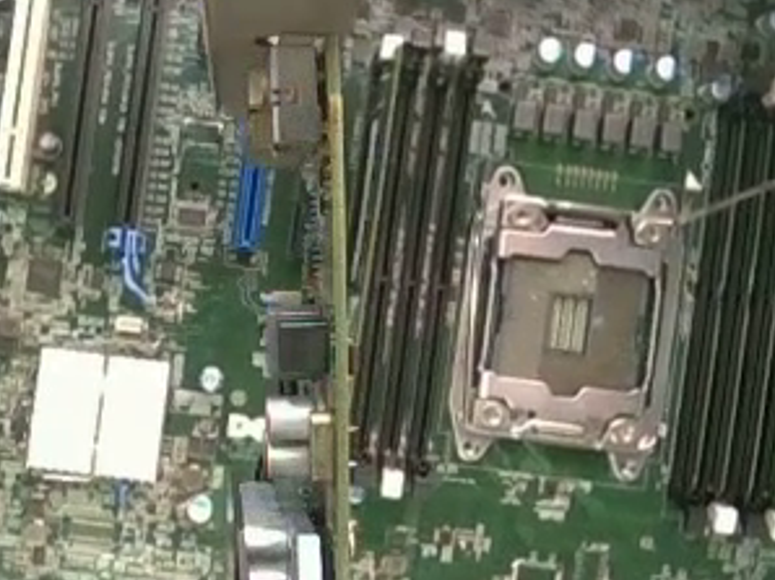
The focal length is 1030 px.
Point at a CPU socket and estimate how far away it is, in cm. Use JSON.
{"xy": [570, 292], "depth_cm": 35.7}
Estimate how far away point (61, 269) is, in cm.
35.3
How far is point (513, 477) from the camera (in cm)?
36.0
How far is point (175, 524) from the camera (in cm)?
35.7
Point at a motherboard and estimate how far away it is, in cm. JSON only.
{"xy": [594, 92], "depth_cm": 35.8}
